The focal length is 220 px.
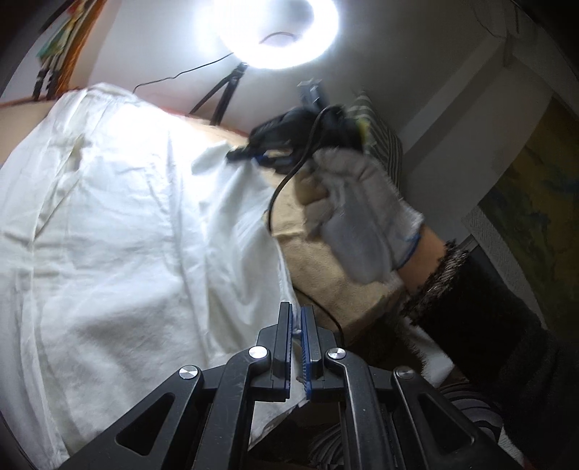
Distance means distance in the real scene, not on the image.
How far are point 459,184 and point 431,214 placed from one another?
0.307m

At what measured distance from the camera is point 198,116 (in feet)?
1.685

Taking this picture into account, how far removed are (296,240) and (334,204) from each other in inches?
5.68

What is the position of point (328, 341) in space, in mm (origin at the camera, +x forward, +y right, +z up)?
(88, 15, -39)

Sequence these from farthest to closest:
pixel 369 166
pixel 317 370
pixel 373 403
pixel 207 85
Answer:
pixel 207 85
pixel 369 166
pixel 317 370
pixel 373 403

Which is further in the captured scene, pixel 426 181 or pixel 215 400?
pixel 426 181

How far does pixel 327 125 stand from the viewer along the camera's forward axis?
0.616 ft

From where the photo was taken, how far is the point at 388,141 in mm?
913

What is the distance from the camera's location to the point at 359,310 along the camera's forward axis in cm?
31.8

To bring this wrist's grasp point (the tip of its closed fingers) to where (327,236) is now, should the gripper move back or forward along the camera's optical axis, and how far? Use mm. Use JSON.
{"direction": "forward", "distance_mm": 71}

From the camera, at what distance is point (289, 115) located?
0.192 m

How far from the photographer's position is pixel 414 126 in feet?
3.375

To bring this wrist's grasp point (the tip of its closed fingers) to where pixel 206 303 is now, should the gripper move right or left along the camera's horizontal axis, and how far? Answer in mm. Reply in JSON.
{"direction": "left", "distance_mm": 70}

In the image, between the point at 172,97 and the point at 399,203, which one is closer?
the point at 399,203

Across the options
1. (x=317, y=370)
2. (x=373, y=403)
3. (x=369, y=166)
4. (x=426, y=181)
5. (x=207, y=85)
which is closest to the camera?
(x=373, y=403)

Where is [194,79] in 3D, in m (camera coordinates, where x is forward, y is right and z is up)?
(0.413, -0.257, 0.447)

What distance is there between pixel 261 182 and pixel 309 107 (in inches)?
4.13

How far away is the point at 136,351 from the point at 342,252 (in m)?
0.184

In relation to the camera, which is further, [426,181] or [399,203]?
[426,181]

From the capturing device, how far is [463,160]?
1.088 metres

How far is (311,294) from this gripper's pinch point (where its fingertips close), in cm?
14.5

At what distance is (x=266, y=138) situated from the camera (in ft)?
0.736

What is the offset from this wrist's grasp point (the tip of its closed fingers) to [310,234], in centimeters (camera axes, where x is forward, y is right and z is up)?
(8.4, 1.8, 4.9)

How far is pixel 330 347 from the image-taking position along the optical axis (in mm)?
83

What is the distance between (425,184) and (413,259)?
1442mm

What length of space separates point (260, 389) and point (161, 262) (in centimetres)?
15.0

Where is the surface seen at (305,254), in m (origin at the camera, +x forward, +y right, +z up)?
(0.327, 0.019, -0.007)
